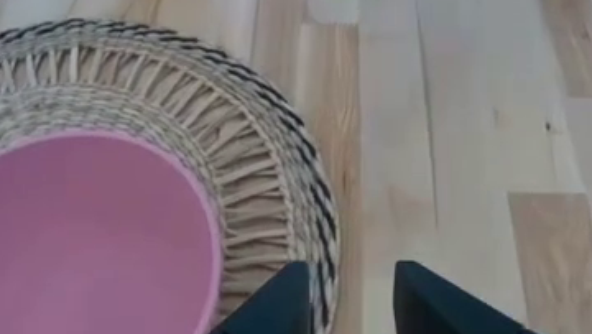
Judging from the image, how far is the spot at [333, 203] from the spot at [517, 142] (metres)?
0.13
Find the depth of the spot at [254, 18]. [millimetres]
417
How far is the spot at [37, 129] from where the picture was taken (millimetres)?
365
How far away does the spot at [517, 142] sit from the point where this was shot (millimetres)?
337
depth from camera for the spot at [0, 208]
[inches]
11
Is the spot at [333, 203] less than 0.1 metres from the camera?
nope
